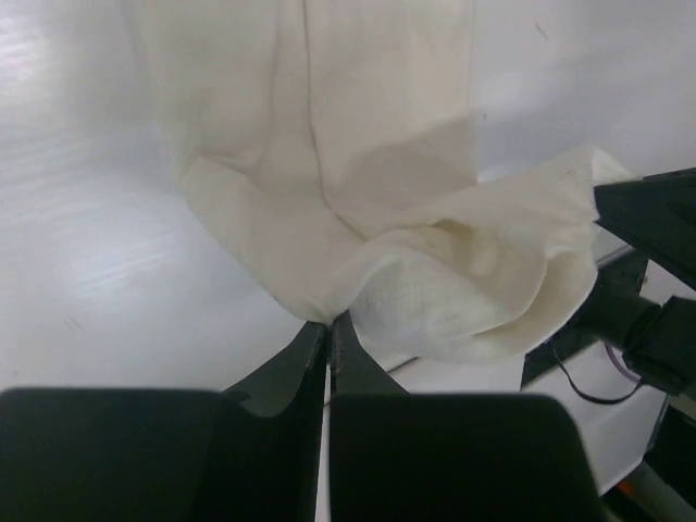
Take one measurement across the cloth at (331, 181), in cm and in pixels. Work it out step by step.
Real size ≈ 21.3 cm
Edge pixels: (178, 181), (604, 181)
Size in the image = 604 − 178 = 426 px
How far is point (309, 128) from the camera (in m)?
0.252
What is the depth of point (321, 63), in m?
0.238
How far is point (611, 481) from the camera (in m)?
0.823
